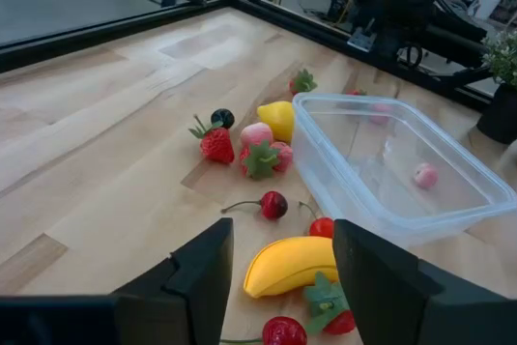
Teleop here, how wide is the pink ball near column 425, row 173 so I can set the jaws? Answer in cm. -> About 2.5 centimeters
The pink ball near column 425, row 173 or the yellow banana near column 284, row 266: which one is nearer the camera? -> The yellow banana
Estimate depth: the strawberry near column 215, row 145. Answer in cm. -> About 27.5 centimeters
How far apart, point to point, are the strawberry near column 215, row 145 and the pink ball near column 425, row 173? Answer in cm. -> About 21.8 centimeters
